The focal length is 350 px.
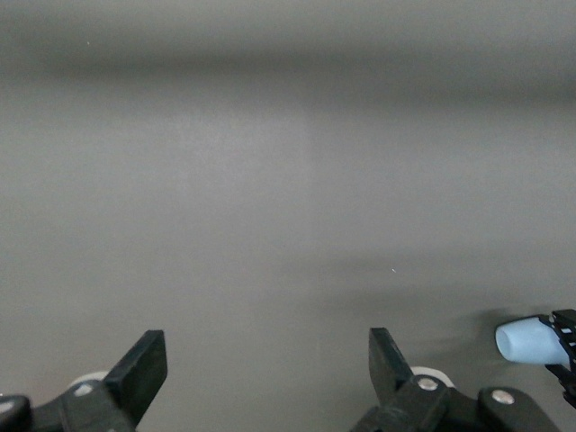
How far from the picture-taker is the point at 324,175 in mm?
577

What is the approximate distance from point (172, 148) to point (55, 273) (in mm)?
298

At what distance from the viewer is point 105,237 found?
1.933 ft

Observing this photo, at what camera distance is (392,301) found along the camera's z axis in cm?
59.8

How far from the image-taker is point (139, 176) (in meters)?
0.579

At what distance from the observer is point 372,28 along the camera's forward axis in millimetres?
554

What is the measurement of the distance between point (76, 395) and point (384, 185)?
0.535m

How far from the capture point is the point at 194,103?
0.567 meters

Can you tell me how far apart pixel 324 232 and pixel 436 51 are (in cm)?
34.3

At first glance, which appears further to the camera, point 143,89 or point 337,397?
point 337,397

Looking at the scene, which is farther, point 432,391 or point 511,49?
point 511,49

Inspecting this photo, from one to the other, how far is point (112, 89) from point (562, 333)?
807 mm

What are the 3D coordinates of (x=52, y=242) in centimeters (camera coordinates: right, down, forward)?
(-40.7, 3.9, 59.0)

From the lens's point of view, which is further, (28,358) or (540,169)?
(28,358)

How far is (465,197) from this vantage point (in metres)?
0.579

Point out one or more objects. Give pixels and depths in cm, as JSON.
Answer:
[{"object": "cup", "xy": [530, 342], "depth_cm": 54.5}]

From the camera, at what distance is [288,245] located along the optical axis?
589 millimetres

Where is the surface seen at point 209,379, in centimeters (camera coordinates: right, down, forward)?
(-14.4, 28.2, 61.3)
